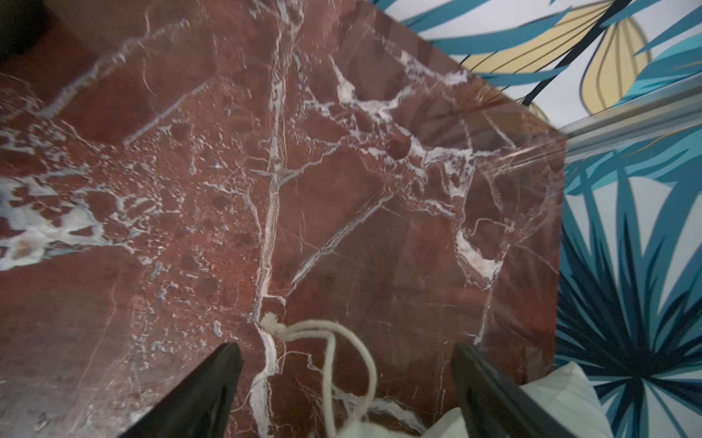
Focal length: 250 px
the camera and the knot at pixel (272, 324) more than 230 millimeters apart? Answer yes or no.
No.
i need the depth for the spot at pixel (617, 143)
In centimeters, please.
32.1
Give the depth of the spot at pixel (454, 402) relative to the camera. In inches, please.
8.9
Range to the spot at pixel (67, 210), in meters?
0.146
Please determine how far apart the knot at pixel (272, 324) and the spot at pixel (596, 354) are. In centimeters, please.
37.8
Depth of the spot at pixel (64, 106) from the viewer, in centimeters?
15.0
